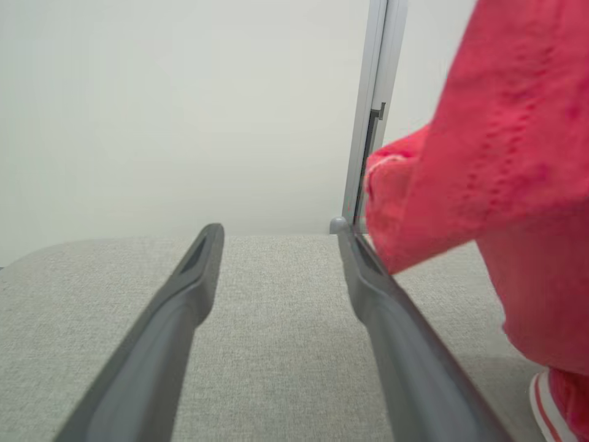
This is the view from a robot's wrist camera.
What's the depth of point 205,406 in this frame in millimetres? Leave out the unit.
201
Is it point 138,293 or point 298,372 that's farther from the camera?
point 138,293
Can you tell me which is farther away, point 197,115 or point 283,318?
point 197,115
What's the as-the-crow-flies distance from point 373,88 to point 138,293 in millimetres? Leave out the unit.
557
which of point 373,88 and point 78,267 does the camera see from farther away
point 373,88
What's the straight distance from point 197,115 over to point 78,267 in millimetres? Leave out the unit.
386
